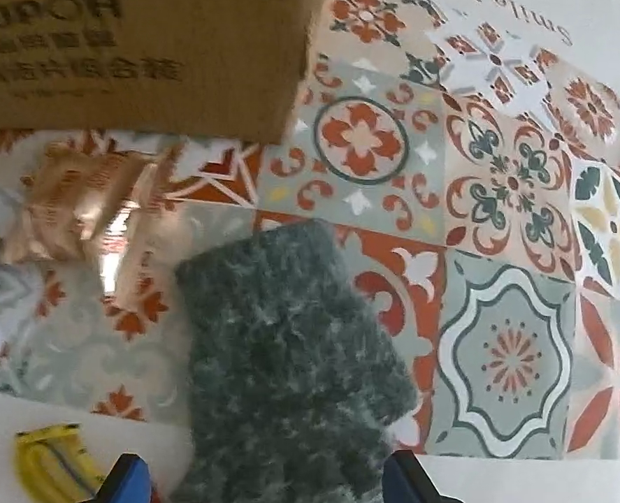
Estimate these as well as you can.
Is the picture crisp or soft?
Fairly soft and a bit blurry.

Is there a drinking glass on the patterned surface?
No, there isn't one.

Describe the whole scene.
A fuzzy dark green piece of material lies on a surface printed with colourful tile patterns in red, green and cream. A brown cardboard box with dark printing and a shiny copper-coloured wrapped packet are at the upper left, and a small yellow item is at the lower left. Dark gripper tips show along the bottom edge.

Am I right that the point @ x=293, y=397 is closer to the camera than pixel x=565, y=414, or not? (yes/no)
Yes

